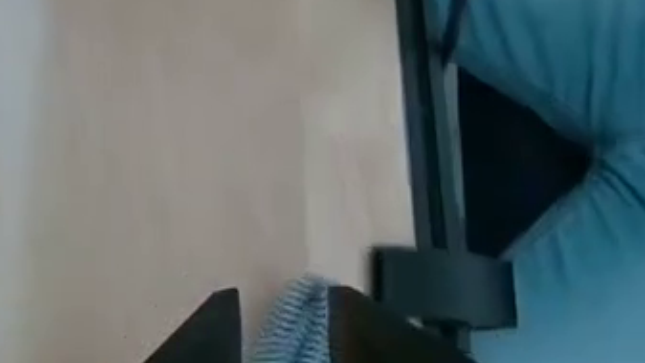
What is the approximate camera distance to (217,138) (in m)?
0.215

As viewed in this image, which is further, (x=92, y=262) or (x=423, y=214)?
(x=423, y=214)

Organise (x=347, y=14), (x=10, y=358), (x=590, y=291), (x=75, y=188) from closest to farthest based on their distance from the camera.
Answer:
(x=10, y=358) → (x=75, y=188) → (x=347, y=14) → (x=590, y=291)

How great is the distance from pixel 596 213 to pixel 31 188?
0.526 m

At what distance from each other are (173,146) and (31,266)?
0.061 metres

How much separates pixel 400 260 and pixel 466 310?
0.033 m

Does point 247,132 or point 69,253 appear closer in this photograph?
point 69,253

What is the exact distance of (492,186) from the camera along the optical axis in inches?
25.85

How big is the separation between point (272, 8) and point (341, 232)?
0.090 meters

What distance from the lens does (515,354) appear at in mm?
542

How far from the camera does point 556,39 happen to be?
636mm

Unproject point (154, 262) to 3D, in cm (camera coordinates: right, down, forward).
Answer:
(-5.4, 2.6, 19.4)

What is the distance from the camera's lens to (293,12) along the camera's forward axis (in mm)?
244

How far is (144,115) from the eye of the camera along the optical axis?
206 millimetres

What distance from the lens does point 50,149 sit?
0.619ft

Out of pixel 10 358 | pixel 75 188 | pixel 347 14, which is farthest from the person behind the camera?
pixel 347 14

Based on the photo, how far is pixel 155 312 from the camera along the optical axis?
190 millimetres

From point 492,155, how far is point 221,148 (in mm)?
498

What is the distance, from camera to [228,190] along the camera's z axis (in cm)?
21.2

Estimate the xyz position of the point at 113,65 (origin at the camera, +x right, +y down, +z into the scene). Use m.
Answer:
(-0.072, -0.040, 0.206)

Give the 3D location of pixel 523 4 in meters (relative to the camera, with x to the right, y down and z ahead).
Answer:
(0.190, -0.170, 0.638)

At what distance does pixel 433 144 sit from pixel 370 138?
28 mm

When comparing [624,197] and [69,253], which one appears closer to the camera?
[69,253]
